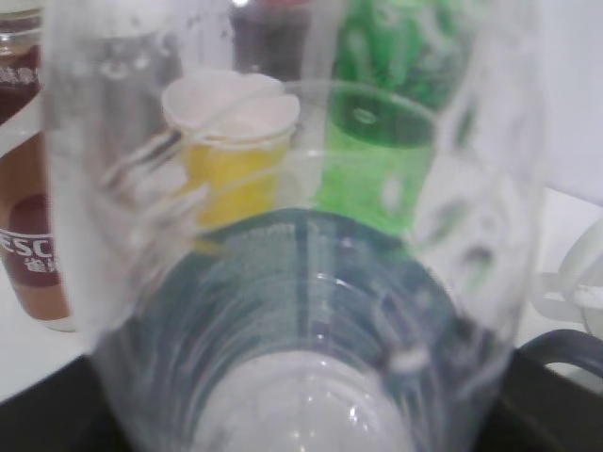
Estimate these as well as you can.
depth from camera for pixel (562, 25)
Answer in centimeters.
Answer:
Pixel (562, 25) sits about 28.5 cm away.
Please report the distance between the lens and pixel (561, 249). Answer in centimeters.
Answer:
Around 28.5 cm.
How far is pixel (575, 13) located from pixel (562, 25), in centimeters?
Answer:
Somewhere around 0.9 cm.
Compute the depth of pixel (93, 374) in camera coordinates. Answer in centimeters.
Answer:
I'd say 7.6 cm.
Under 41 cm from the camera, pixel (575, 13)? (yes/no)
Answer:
Yes.
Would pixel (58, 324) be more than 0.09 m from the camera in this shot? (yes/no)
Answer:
Yes.
